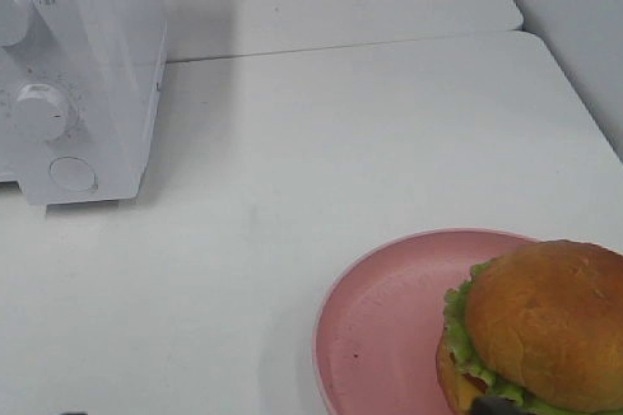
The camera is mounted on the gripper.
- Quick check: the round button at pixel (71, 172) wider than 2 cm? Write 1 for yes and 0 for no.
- 1
